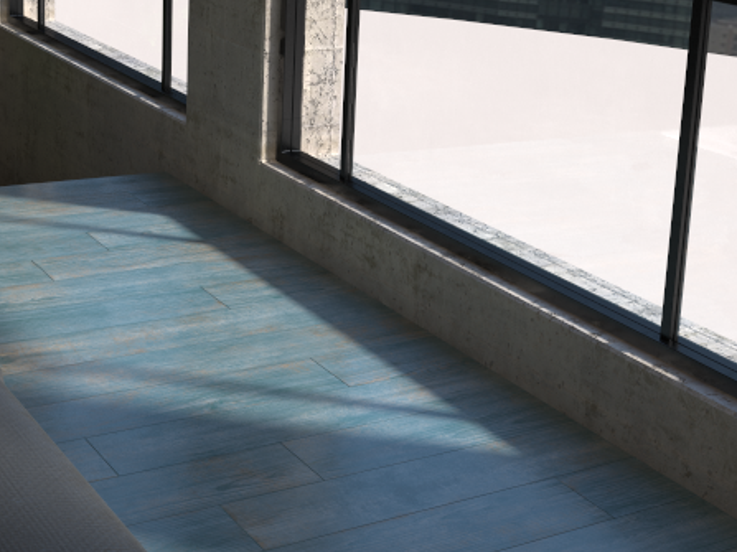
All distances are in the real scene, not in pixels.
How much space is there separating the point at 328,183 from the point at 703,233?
1.26 m

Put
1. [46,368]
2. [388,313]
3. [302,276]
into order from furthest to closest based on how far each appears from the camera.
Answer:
[302,276] → [388,313] → [46,368]

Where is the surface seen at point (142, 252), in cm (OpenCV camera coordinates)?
(-53, -6, 351)

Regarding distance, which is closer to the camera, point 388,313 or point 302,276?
point 388,313

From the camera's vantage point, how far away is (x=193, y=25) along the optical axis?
13.0 ft

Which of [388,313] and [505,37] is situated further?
[388,313]

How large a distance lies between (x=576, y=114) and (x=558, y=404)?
0.54 m

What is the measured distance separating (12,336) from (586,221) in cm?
116

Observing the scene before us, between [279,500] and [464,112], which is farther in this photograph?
[464,112]

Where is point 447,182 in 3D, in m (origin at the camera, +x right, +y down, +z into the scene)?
(0.17, -0.20, 3.08)

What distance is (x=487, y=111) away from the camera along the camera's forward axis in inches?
115

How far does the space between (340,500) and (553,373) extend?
1.82 feet

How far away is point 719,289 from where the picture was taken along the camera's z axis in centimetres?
240

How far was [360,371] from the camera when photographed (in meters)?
2.86

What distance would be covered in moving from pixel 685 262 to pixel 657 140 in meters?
0.22

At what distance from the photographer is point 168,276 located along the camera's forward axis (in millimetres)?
3359

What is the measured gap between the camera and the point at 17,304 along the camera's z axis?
3.15m

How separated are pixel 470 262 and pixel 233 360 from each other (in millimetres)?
514

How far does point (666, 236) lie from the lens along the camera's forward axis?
2.50 metres

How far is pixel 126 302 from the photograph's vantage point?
10.4 ft

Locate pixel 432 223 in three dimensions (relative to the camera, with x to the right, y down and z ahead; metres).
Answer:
(0.14, -0.11, 3.14)

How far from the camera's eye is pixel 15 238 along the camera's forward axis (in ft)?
11.7

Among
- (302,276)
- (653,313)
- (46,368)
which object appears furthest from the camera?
(302,276)
